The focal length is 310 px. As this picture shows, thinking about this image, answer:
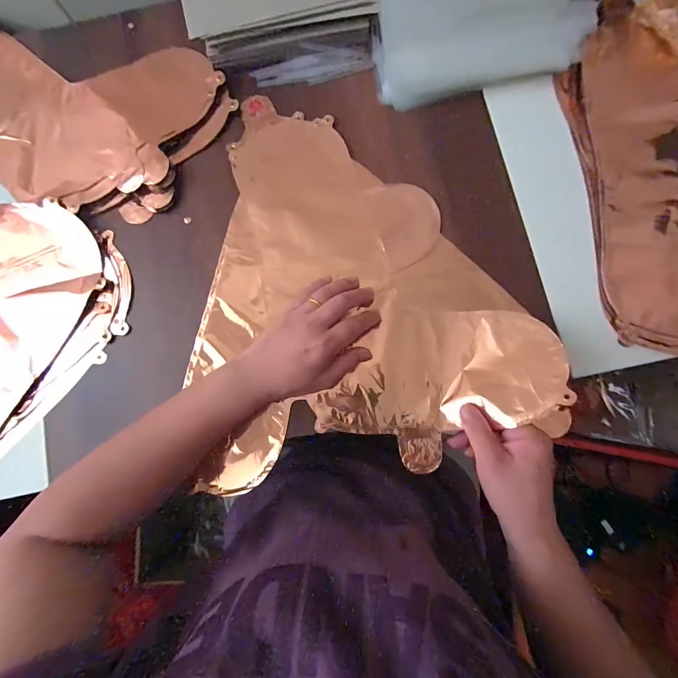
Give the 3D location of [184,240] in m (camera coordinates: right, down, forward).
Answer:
(-0.179, -0.114, 0.365)

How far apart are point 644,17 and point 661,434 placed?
0.64 m

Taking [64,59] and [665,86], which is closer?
[665,86]

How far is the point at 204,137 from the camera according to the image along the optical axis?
0.38m

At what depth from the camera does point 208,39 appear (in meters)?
0.37

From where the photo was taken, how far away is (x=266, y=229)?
1.184ft

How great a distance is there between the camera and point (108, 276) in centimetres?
35.9

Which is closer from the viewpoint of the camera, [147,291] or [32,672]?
[32,672]

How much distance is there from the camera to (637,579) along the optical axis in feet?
2.01

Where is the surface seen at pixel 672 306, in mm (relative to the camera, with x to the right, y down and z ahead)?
(346, -34, 327)

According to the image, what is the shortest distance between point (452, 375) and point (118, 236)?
41.1 centimetres

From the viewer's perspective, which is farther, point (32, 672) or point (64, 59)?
point (64, 59)

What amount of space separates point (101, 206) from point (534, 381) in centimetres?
50.3

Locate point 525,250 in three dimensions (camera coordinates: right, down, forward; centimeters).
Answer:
(20.5, -9.8, 34.8)

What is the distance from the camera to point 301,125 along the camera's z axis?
377 millimetres

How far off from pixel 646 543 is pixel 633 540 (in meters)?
0.02

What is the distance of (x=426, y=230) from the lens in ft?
1.16

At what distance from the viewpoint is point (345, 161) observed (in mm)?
366

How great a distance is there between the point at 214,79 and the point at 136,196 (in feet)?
0.56

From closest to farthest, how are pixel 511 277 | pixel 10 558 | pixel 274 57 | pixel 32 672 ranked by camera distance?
pixel 32 672 < pixel 10 558 < pixel 511 277 < pixel 274 57

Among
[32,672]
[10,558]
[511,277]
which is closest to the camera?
[32,672]

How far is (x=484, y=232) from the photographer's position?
0.35 m

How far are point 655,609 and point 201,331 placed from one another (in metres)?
0.94
